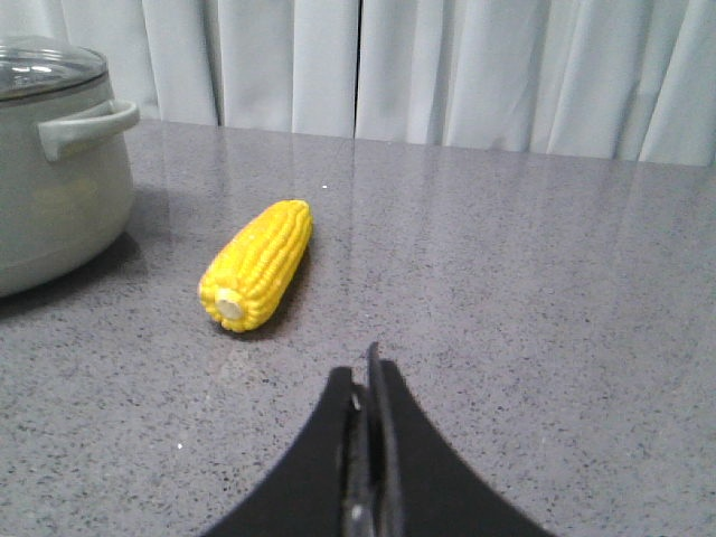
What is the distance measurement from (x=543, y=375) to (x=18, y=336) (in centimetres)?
32.8

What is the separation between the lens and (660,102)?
27.88 inches

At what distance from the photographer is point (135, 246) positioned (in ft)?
1.513

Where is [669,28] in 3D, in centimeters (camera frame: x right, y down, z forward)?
(38.0, -27.4, 67.0)

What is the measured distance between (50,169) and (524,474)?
0.331 m

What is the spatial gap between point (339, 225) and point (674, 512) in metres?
0.343

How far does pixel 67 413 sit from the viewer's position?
29.5cm

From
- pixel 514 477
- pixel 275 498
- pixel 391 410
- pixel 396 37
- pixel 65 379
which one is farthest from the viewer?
pixel 396 37

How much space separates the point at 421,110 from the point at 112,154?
458 millimetres

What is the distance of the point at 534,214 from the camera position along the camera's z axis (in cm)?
57.0

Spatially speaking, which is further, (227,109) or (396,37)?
(227,109)

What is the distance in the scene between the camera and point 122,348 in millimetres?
344

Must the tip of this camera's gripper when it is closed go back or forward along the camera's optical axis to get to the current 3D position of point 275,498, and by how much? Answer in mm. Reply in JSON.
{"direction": "back", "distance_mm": 47}

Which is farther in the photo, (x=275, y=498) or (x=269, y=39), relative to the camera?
(x=269, y=39)

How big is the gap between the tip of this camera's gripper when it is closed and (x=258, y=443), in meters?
0.186

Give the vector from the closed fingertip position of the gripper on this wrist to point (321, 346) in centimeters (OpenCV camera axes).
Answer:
(-2.4, 2.7, 23.9)

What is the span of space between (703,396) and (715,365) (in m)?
0.039

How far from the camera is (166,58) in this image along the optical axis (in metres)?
0.763

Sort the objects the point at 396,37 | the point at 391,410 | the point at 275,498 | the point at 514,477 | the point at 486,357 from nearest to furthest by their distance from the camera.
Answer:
1. the point at 275,498
2. the point at 391,410
3. the point at 514,477
4. the point at 486,357
5. the point at 396,37

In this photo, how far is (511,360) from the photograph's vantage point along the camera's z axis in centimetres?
35.2

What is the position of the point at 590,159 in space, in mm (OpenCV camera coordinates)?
(318, -130, 748)

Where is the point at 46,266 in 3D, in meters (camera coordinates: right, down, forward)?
(-0.206, 0.008, 0.372)

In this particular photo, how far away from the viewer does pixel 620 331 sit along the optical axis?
38.7 cm

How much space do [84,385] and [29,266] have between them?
3.95 inches

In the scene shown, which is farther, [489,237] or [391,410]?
[489,237]

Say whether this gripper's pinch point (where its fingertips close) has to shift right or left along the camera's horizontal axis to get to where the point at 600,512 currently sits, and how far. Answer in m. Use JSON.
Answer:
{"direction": "right", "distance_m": 0.111}

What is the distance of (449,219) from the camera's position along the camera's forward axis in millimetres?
544
